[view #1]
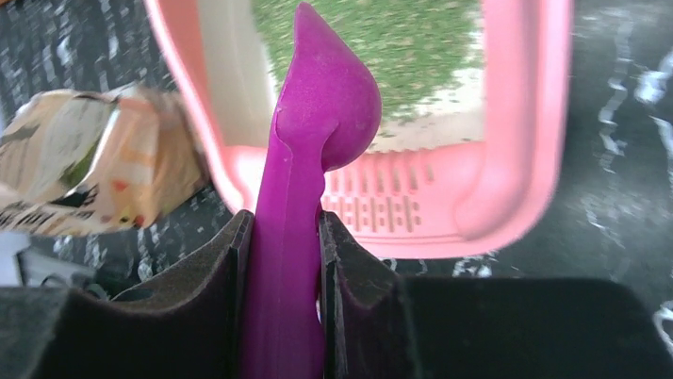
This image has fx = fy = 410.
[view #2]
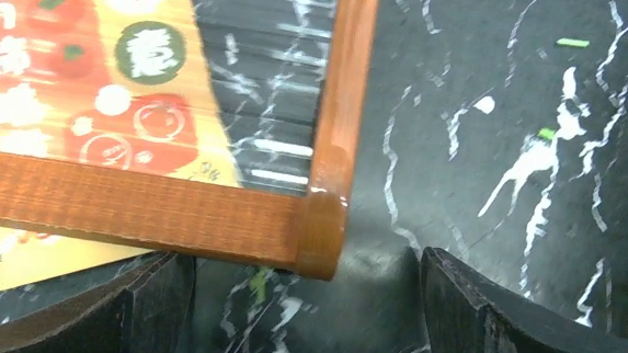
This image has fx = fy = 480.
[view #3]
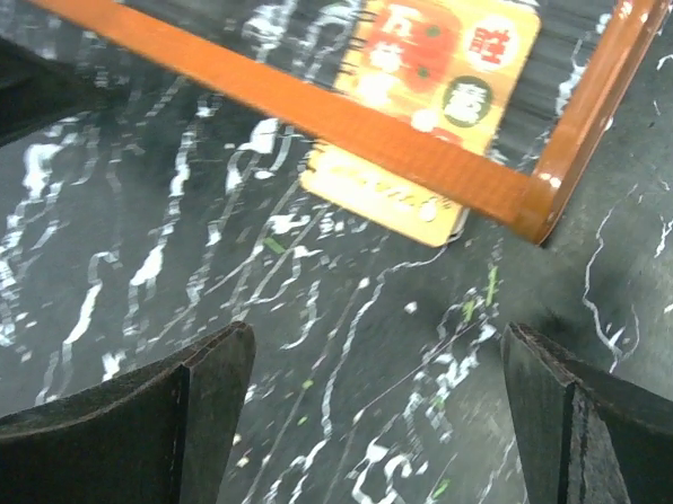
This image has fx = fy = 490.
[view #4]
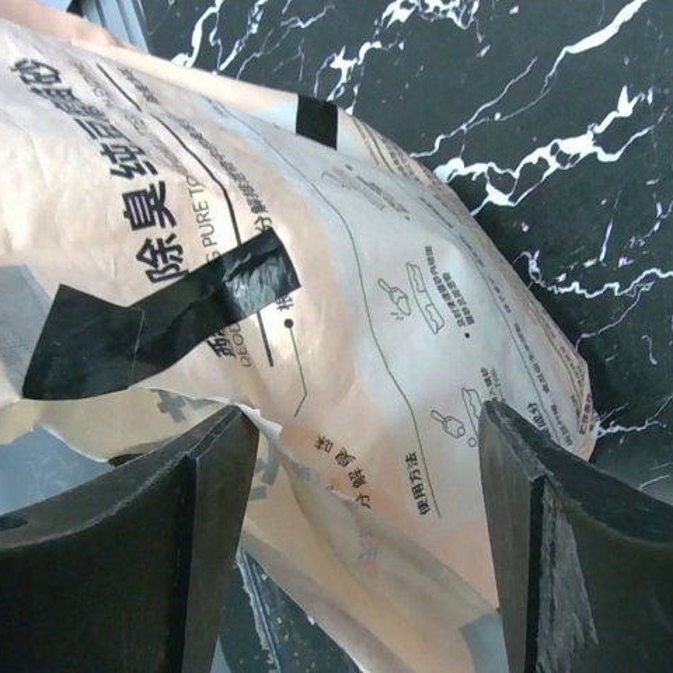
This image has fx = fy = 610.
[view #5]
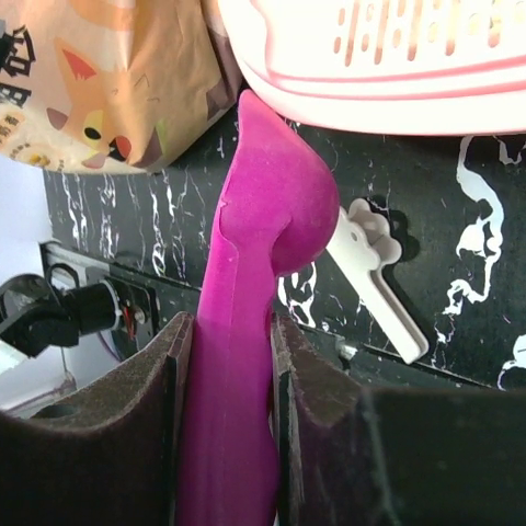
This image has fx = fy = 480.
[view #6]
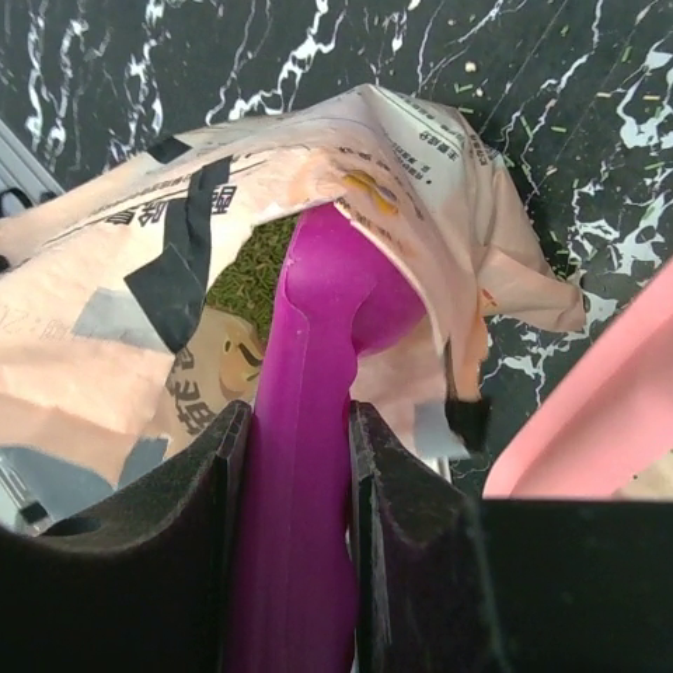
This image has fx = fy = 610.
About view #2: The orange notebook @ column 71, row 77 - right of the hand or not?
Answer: No
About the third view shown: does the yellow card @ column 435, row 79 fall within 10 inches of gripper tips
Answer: Yes
